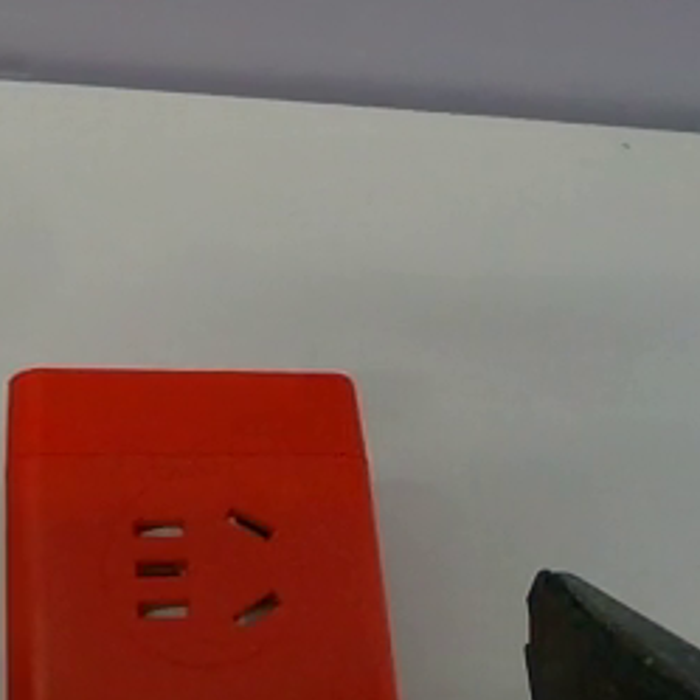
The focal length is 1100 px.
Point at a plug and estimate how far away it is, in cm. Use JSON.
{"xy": [195, 600], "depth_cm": 16.5}
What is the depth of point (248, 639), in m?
0.164
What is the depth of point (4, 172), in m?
0.256
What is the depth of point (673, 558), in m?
0.254
